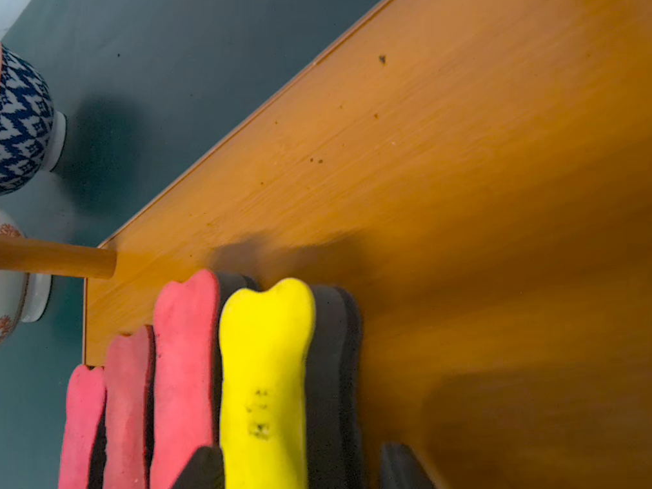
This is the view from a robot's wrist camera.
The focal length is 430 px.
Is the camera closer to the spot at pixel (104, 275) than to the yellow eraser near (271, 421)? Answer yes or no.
No.
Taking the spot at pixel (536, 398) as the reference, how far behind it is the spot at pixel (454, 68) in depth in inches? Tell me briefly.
Roughly 1.0 inches.
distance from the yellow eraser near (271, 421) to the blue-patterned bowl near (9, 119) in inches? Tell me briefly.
Close to 11.7 inches.
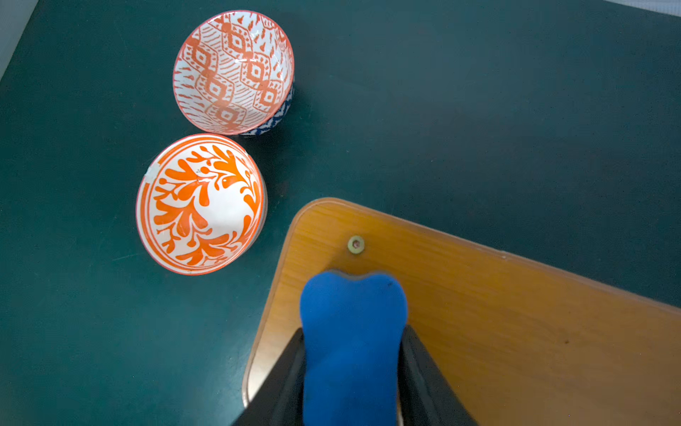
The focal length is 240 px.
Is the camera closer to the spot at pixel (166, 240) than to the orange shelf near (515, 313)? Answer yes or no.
No.
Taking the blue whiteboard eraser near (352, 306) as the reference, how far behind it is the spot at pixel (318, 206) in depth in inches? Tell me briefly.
Roughly 1.0 inches.
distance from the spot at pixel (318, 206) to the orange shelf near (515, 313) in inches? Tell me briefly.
Close to 3.6 inches.
